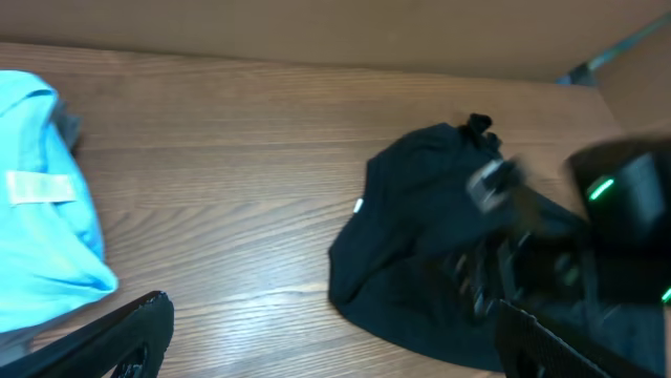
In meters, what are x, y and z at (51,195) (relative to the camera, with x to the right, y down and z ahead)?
(-0.254, 0.005, 0.300)

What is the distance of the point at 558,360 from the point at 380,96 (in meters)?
0.604

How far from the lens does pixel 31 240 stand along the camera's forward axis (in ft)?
0.907

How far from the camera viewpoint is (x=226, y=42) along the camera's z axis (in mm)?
521

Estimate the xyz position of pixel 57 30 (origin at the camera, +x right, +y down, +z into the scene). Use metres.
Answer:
(-0.375, -0.213, 0.452)

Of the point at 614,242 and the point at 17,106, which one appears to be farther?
the point at 17,106

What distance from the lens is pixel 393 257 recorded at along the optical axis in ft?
1.639

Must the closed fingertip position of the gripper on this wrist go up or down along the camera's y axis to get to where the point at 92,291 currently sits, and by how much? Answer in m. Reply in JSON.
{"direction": "down", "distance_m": 0.057}

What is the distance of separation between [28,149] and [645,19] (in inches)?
42.20

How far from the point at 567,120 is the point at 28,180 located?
982 millimetres

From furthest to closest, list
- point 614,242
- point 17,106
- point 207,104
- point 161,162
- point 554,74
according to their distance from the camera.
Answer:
point 554,74 > point 207,104 > point 161,162 > point 17,106 > point 614,242

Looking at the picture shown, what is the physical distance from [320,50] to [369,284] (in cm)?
38.8

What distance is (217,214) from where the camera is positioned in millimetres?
446

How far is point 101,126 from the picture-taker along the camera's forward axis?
0.442m

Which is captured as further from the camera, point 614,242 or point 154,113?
point 154,113

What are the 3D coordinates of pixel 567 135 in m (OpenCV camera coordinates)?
(0.536, -0.125, 0.784)

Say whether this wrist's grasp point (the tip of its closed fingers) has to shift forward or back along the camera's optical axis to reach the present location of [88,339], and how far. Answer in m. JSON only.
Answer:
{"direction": "back", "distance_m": 0.030}

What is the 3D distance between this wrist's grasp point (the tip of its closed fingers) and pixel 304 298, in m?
0.362

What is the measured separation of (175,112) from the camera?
0.485m

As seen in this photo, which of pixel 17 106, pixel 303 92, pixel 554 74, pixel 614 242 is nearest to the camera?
pixel 614 242

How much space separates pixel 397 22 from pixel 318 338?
0.487 m

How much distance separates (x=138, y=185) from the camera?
1.405 feet

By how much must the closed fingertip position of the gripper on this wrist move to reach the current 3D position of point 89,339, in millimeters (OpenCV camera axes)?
(-47, -5, -30)

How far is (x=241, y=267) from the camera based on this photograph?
429 millimetres

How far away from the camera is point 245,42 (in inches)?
20.78
